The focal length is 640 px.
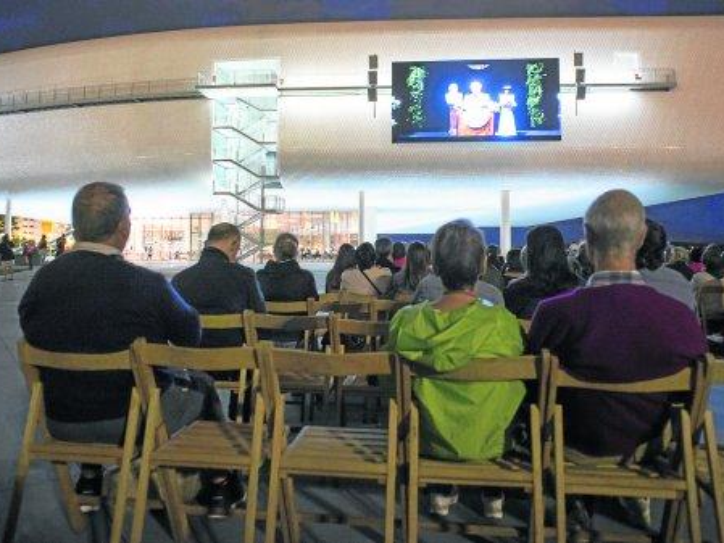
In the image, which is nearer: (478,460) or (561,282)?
(478,460)

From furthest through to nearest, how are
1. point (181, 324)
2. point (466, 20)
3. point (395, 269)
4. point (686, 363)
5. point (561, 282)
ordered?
1. point (466, 20)
2. point (395, 269)
3. point (561, 282)
4. point (181, 324)
5. point (686, 363)

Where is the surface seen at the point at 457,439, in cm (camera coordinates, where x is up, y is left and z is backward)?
(-66, -38, -252)

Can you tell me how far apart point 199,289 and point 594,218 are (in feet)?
9.23

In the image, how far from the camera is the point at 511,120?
77.2 ft

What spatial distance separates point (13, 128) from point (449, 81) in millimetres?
21391

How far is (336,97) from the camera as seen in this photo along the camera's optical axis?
25.1 metres

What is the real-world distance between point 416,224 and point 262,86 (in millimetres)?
20299

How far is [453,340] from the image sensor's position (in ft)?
7.75

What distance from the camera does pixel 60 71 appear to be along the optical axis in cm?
2972

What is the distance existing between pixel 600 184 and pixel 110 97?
21.2 m

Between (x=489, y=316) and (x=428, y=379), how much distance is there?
0.35m

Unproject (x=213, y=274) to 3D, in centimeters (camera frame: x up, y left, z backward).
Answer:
(-2, 104, -452)

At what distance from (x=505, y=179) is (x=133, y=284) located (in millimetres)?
24609

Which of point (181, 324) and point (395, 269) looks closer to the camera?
point (181, 324)

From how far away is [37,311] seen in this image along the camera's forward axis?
2.93 meters

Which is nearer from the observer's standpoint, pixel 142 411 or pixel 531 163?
pixel 142 411

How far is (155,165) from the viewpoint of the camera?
28086 millimetres

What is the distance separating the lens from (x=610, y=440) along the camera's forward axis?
2.49 metres

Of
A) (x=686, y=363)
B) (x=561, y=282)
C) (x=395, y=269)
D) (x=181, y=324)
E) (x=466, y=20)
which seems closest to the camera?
(x=686, y=363)

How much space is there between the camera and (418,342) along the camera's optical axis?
2404mm

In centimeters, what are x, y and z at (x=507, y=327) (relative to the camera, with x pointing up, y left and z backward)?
(-22, -58, -252)

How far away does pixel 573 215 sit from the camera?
124ft
